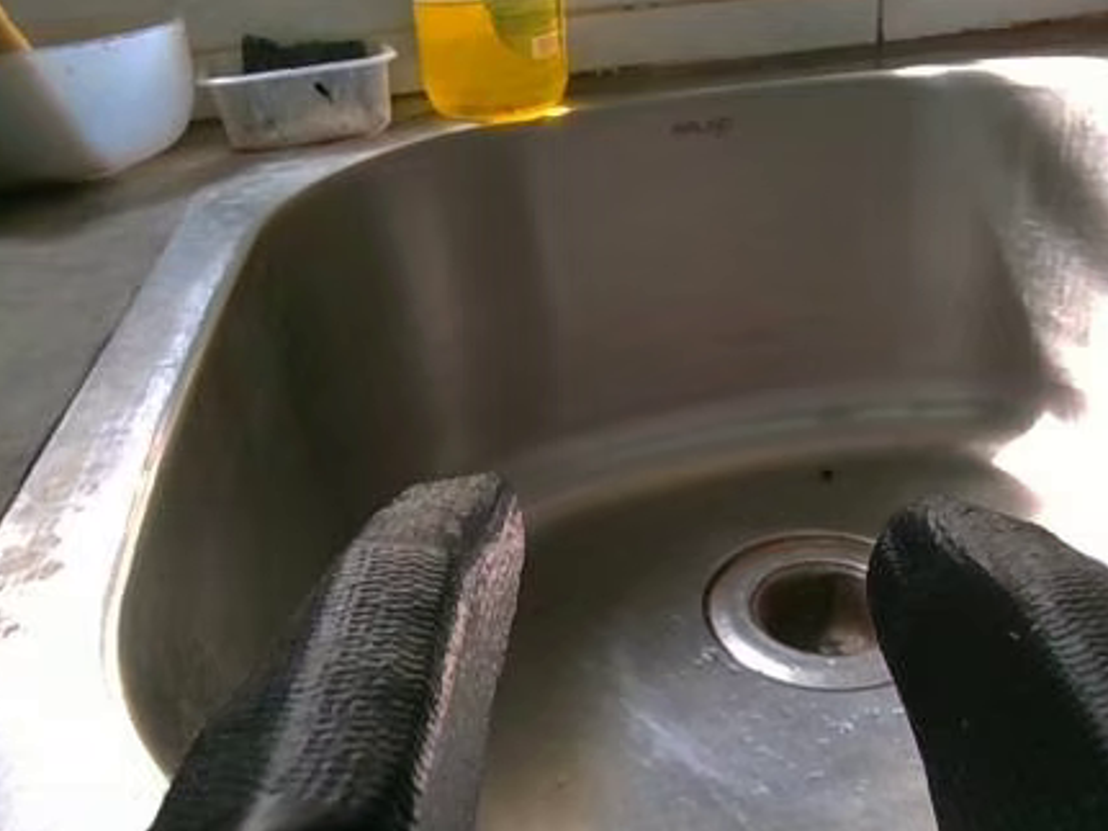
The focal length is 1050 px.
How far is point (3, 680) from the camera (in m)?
0.15
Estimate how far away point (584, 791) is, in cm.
38.7
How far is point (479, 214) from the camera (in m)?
0.48
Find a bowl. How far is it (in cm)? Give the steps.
Position in the image: (57, 114)
Edges: (12, 56), (29, 183)
Apparent size = √((29 − 12)² + (183 − 56)²) = 128 px
Actual size ≈ 4.9 cm
Depth = focal length × actual size / apparent size = 1050 × 4.9 / 128 = 40.2 cm
